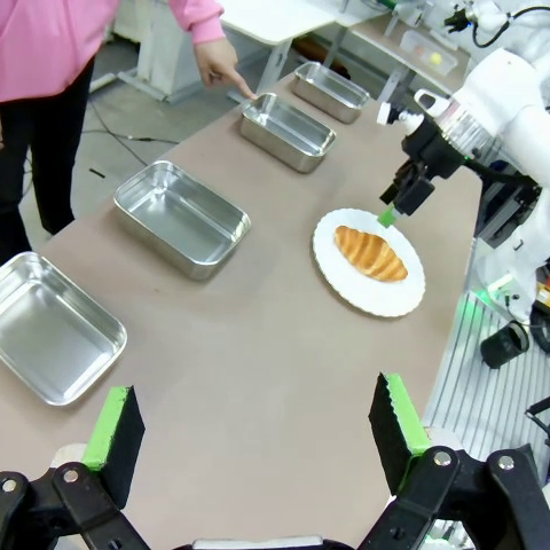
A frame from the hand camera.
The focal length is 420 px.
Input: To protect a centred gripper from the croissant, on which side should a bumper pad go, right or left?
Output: right
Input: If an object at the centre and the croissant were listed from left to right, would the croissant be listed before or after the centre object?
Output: after
